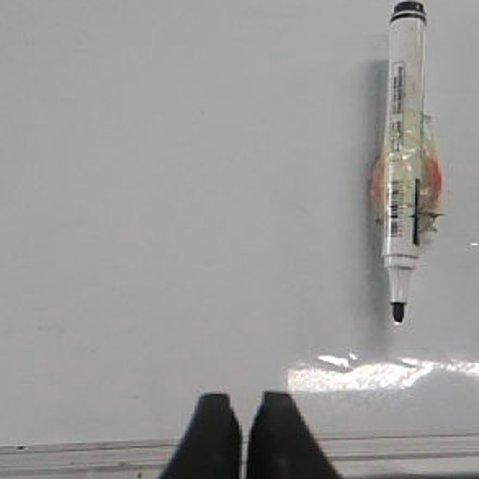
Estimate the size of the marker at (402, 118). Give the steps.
True size ~ 13.5 cm
Endpoints: (402, 2), (402, 319)
Size in pixels = 319 - 2 = 317 px
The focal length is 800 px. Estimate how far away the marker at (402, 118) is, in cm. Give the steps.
Depth = focal length * true size / size in pixels = 800 * 13.5 / 317 = 34.1 cm
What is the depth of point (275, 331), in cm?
33.9
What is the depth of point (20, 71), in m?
0.369
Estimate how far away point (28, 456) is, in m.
0.326
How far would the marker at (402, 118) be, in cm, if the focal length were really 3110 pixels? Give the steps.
Depth = focal length * true size / size in pixels = 3110 * 13.5 / 317 = 132.4 cm
